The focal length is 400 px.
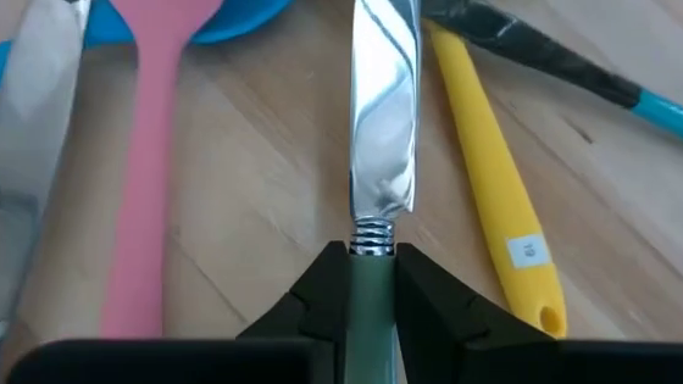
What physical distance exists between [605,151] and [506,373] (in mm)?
144

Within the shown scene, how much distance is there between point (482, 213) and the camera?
13.4 cm

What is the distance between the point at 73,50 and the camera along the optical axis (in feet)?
0.376

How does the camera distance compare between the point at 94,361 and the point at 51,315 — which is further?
the point at 51,315

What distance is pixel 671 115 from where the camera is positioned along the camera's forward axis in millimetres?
155

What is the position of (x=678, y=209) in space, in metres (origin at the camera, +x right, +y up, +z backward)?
(0.132, -0.007, -0.157)

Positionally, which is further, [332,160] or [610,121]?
[610,121]

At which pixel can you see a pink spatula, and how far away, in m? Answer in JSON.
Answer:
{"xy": [157, 116], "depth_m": 0.116}

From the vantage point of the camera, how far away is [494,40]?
0.475 ft

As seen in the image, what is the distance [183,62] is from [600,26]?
0.568 ft

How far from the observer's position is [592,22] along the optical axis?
0.567 ft

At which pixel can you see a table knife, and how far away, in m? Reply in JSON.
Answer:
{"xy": [383, 116], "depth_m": 0.104}

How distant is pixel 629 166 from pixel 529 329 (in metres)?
0.131

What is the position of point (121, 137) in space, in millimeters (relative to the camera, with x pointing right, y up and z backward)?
(-71, 18, -125)

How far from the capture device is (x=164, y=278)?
0.118 m

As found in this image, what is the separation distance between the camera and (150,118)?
11.5cm

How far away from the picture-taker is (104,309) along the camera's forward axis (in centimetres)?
11.0

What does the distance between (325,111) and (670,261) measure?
0.461 feet

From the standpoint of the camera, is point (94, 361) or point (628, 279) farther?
point (628, 279)
